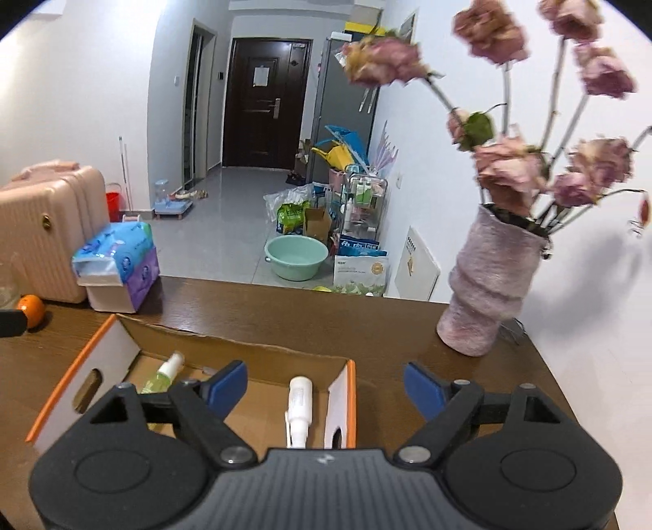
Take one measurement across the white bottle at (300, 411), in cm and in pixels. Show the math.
Actual span ≈ 3.0 cm
Endpoints: (285, 411), (312, 412)
Apparent span = √((312 − 285)² + (412 − 411)²) = 27 px
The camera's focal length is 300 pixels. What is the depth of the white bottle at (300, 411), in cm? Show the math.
Depth = focal length × actual span / apparent span = 300 × 3.0 / 27 = 33.3 cm
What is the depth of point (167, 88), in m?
2.04
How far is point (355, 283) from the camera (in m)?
1.68
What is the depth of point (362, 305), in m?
0.55
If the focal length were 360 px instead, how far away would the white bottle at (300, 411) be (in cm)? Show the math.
Depth = focal length × actual span / apparent span = 360 × 3.0 / 27 = 40.0 cm
